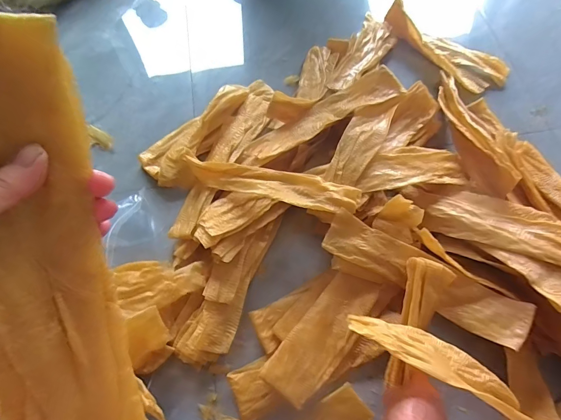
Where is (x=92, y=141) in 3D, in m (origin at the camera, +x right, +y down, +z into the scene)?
(-0.422, -0.155, 0.788)

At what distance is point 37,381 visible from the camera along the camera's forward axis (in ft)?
0.722

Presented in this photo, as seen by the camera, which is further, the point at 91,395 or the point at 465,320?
the point at 465,320

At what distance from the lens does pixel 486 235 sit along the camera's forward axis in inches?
23.69

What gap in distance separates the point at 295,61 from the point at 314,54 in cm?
5.6

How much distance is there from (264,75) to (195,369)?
680 millimetres

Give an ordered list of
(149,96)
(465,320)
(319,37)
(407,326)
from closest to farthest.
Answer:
1. (407,326)
2. (465,320)
3. (149,96)
4. (319,37)

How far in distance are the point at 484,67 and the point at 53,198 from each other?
0.951 metres

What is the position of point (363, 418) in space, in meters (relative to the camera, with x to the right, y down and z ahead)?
(0.132, 0.333, 0.559)

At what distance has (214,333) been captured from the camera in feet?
1.932

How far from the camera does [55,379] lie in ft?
0.742

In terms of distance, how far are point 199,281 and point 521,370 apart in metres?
0.556

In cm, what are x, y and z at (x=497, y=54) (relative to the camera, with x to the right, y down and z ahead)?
(55.3, -39.9, 89.5)

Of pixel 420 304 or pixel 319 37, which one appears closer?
pixel 420 304

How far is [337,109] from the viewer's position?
2.292ft

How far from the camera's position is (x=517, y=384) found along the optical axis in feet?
1.869

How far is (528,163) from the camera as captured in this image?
0.672m

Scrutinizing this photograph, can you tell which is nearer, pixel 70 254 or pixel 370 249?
pixel 70 254

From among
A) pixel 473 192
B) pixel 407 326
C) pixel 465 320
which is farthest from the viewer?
pixel 473 192

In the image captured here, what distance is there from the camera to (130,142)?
31.43 inches

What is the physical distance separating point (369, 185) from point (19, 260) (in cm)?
54.1

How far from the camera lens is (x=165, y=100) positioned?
84.0cm

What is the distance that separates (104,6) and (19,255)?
3.636ft
